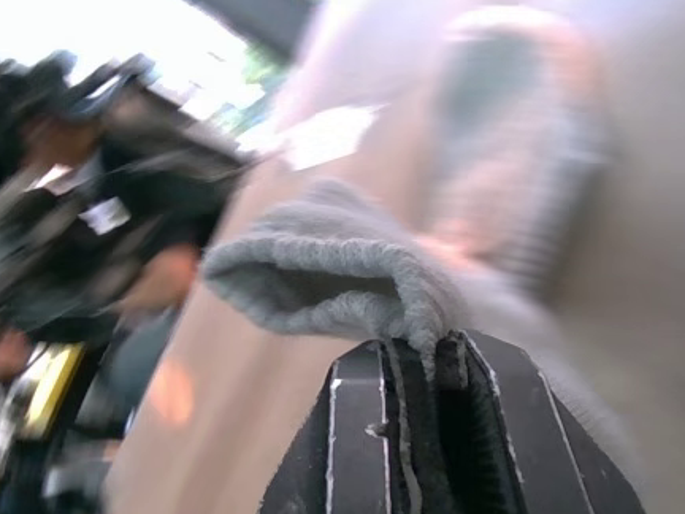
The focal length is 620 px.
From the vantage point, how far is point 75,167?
26.9cm

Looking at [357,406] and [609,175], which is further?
[609,175]

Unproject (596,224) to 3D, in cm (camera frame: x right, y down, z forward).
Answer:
(7.2, -0.9, 17.4)

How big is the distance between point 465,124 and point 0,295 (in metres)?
0.204

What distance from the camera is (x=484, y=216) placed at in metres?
0.222

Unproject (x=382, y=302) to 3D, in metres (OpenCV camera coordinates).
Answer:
(0.006, 0.007, 0.099)

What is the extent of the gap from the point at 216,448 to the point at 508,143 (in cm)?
27.7

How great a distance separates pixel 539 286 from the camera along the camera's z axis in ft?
0.603

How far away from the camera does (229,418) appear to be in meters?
0.401

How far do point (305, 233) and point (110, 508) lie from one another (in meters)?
0.573

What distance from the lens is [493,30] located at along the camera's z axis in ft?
0.890

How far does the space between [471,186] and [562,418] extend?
181mm

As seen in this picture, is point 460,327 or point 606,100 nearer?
point 460,327

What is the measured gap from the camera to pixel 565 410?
0.069 m

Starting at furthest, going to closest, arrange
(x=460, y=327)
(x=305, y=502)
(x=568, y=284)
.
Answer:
(x=568, y=284)
(x=460, y=327)
(x=305, y=502)

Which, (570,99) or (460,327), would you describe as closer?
(460,327)

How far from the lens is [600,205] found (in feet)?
0.579

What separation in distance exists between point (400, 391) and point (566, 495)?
0.022m

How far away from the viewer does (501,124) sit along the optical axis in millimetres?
238

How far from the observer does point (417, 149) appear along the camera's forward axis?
0.974ft

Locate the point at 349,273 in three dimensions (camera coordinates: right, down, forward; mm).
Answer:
(1, 3, 102)

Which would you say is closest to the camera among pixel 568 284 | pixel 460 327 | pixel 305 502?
pixel 305 502

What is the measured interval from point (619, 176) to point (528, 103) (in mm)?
62
